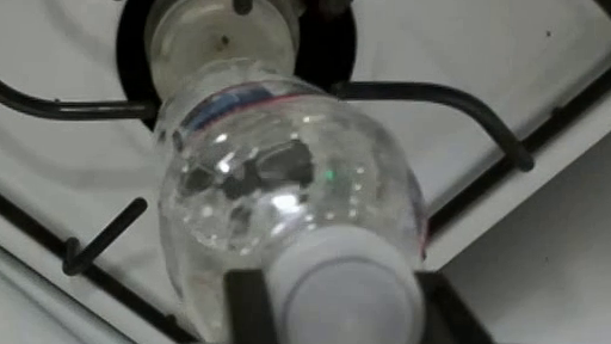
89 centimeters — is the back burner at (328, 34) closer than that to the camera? Yep.
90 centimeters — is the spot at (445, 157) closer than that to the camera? Yep.
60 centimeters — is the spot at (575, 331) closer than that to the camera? Yep.
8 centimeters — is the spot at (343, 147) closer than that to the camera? Nope.
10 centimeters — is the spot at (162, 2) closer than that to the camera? Nope.
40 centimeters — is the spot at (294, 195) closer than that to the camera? Yep.
